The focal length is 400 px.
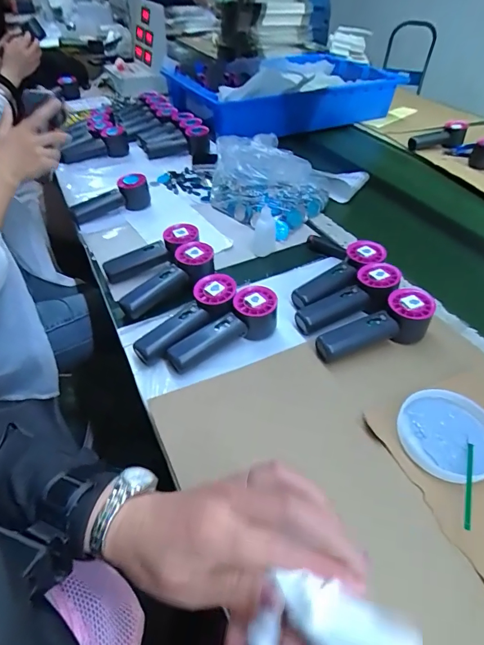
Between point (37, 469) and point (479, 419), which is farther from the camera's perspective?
point (479, 419)

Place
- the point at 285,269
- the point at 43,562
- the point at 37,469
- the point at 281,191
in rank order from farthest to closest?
1. the point at 281,191
2. the point at 285,269
3. the point at 37,469
4. the point at 43,562

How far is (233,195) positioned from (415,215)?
38.1 centimetres

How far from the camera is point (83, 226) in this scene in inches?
29.52

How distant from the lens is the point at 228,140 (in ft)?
2.74

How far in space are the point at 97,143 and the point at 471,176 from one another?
0.93 meters

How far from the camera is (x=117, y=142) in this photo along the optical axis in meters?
0.99

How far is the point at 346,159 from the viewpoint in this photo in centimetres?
103.3

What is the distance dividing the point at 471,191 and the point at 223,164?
0.56 meters

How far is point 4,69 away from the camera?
1196 millimetres

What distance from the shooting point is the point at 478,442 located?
0.41 meters

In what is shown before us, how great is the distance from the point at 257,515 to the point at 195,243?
442mm

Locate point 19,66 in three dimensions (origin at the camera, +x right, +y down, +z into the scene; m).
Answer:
(-0.671, -0.771, 1.198)

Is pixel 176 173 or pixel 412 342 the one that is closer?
pixel 412 342

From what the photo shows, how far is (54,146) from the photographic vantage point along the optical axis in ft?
2.23

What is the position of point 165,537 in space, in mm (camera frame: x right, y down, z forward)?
(-49, 138, 255)

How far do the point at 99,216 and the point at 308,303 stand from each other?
46.4 centimetres

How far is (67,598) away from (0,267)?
0.46 m

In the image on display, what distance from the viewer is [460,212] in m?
0.88

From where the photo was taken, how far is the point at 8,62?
1.20m

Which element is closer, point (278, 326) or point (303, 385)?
point (303, 385)

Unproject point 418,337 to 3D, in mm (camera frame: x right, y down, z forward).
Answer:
(232, 20, 522)

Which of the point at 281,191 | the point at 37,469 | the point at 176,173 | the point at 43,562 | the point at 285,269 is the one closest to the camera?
the point at 43,562
